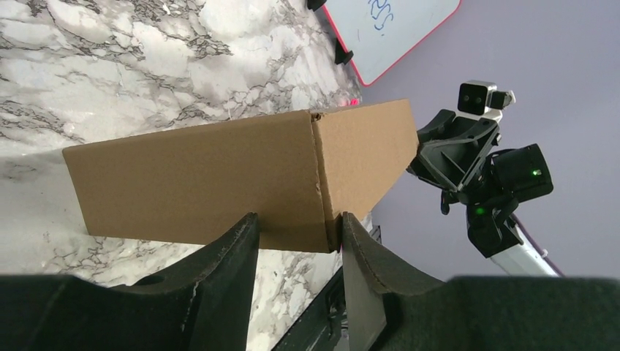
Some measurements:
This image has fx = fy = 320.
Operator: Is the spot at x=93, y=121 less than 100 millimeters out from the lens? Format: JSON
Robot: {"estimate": false}
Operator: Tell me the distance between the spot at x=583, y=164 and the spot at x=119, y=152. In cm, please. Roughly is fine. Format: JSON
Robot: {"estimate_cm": 90}
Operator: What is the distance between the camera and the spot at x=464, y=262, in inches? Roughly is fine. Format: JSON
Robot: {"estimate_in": 34}
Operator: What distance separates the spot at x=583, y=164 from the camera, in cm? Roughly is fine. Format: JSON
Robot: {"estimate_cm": 71}
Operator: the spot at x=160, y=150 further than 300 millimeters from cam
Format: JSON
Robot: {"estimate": false}
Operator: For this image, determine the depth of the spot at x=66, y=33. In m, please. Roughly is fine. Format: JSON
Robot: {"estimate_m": 0.21}
